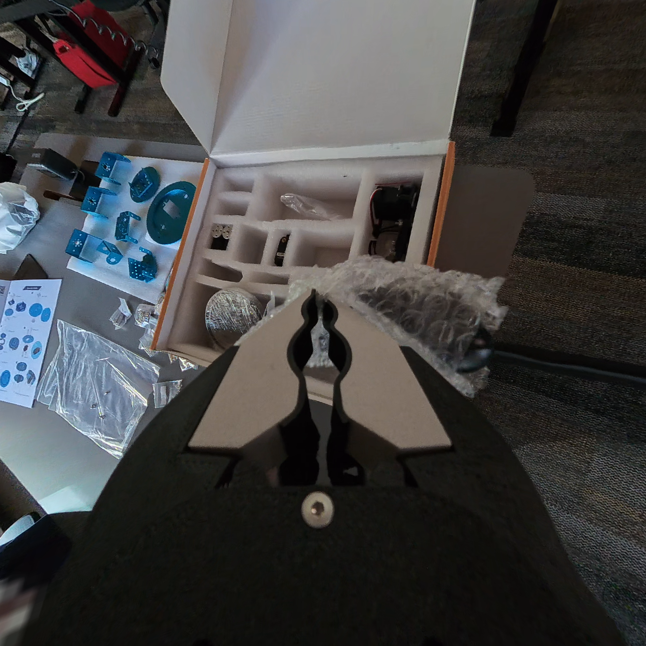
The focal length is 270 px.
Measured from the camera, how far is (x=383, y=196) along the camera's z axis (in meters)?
0.312

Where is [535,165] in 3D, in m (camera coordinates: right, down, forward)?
(0.787, -0.583, 1.003)

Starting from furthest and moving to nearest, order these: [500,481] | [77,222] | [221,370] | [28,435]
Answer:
[77,222] → [28,435] → [221,370] → [500,481]

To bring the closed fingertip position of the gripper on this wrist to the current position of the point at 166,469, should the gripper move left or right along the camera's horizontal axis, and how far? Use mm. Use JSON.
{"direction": "left", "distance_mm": 34}

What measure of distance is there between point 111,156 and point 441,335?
78.9 cm

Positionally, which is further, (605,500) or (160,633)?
(605,500)

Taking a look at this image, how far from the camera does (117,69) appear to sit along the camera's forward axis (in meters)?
1.942

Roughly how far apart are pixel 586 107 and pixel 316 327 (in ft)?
4.887

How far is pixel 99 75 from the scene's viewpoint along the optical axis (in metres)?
2.064

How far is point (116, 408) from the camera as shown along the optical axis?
1.605ft

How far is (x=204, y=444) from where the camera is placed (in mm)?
65

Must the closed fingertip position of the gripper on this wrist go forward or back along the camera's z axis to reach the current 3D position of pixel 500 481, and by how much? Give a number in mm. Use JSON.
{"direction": "back", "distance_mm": 95}

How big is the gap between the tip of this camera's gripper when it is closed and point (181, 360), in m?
0.386

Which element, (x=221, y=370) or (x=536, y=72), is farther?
(x=536, y=72)

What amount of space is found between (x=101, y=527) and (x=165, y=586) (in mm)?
20

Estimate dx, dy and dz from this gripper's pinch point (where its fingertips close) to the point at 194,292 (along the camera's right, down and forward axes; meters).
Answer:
(-0.182, -0.028, 0.234)

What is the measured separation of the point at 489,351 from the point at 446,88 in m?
0.291

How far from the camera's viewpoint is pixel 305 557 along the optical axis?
44 mm

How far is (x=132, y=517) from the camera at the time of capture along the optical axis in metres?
0.052

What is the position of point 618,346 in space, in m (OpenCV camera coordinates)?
(0.913, 0.071, 0.838)

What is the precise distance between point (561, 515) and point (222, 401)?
1208 millimetres

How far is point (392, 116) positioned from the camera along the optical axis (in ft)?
0.969

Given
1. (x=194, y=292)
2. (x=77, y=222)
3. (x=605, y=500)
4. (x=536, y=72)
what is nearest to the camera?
(x=194, y=292)

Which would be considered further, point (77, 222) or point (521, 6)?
point (521, 6)

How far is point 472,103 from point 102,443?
1654mm

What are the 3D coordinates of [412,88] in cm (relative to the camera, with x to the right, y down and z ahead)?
(9.5, -24.8, 28.7)

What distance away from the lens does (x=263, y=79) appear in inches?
14.08
